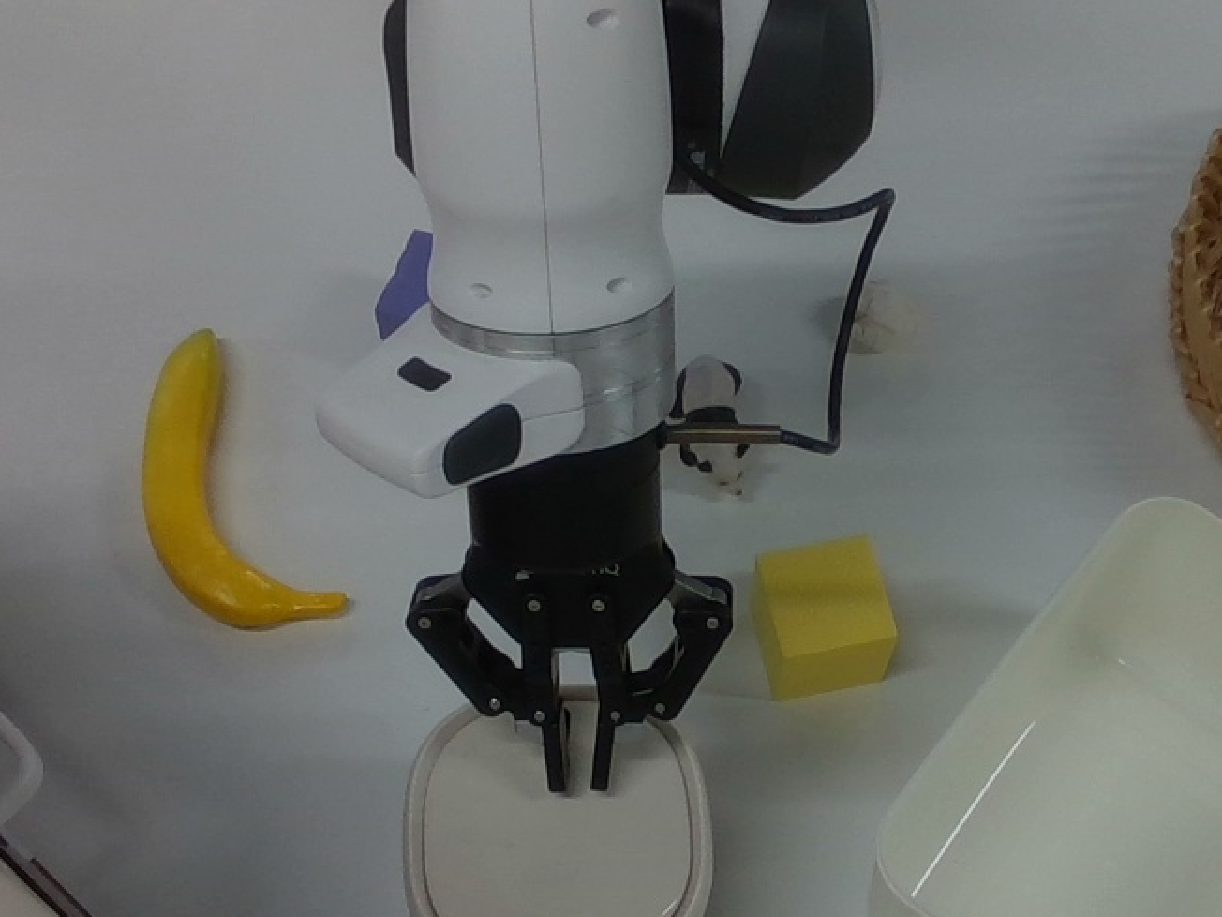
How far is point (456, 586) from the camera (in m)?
0.666
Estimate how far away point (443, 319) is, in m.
0.579
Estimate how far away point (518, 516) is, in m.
0.611
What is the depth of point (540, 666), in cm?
67.1
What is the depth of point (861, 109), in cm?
62.5
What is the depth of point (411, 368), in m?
0.576
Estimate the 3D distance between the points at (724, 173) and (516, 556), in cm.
16.6
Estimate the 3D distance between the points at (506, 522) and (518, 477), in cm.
2.1
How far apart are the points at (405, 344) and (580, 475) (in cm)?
7.7
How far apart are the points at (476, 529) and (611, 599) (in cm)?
6.0
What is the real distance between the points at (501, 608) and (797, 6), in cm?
25.3
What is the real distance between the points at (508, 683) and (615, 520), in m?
0.111
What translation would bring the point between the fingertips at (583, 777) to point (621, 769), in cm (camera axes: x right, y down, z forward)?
1.7, -0.5, -1.2
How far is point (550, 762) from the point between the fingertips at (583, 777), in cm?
2.4
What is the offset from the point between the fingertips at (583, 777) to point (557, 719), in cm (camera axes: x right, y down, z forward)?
-1.0, -2.7, -1.7
